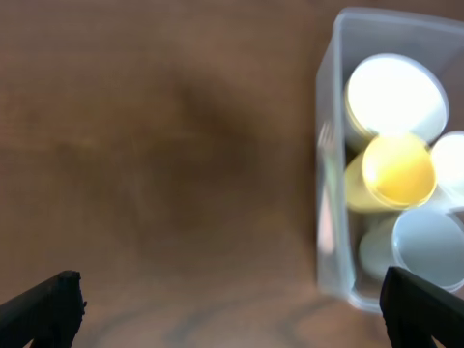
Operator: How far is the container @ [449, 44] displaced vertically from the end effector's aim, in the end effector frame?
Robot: Up by 4.8 centimeters.
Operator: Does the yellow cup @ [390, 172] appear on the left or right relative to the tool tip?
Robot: Right.
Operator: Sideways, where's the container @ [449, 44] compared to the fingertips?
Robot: Right by 27.2 centimeters.
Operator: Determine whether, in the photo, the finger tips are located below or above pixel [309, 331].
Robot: Above.
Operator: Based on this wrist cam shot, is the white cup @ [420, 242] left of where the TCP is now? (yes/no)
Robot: No.
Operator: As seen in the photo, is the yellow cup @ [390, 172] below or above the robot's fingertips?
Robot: Above.
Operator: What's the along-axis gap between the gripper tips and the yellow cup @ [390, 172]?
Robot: About 22.0 centimeters.
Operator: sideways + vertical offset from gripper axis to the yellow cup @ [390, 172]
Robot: Right by 17.0 centimeters, down by 6.8 centimeters.
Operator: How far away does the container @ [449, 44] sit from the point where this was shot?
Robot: About 37.6 centimeters.
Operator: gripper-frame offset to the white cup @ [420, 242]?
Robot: Right by 20.8 centimeters, down by 13.9 centimeters, forward by 19.7 centimeters.
